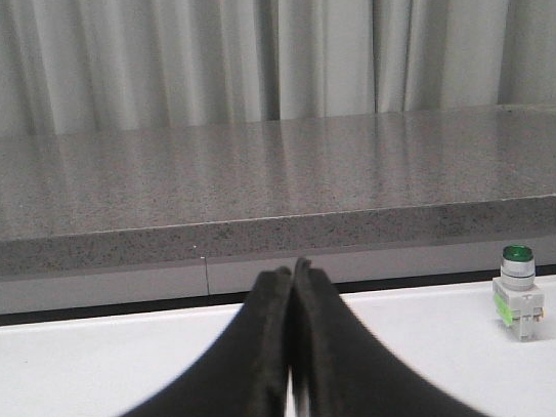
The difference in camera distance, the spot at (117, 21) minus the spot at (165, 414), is 99.4 centimetres.
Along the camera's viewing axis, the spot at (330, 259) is 54.4 centimetres out.
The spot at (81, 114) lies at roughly 113.8 centimetres from the camera.
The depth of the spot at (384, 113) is 113.8 centimetres.
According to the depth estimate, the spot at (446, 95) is 118.5 centimetres from the camera.
